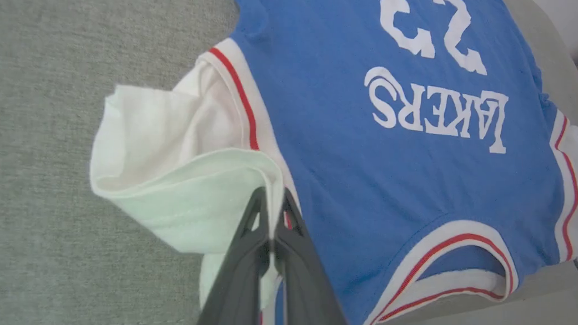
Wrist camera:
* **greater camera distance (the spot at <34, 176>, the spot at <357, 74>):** the spot at <357, 74>
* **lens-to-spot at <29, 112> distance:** 108 millimeters
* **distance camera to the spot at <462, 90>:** 230 millimeters
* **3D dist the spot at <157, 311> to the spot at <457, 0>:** 344 millimeters
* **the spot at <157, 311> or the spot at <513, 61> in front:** the spot at <157, 311>
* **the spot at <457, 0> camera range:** 257 millimeters
